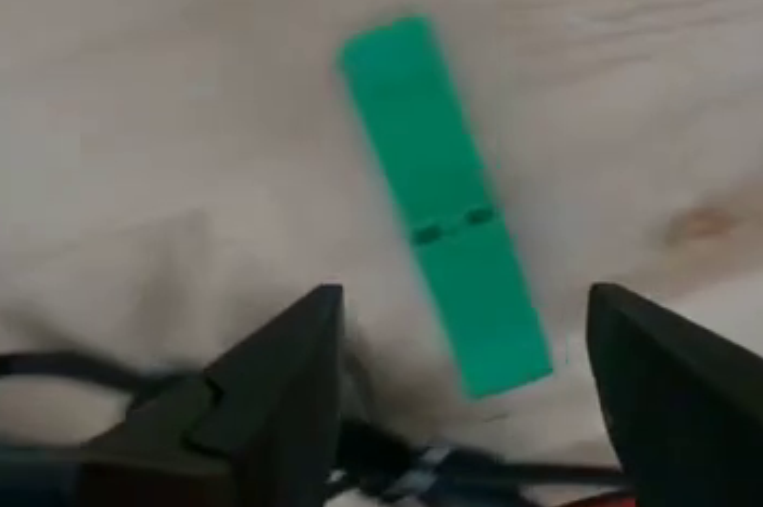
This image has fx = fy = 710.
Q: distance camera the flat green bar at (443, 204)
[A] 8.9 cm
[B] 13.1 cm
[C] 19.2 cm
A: B
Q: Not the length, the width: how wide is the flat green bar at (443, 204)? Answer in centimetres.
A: 1.8 cm
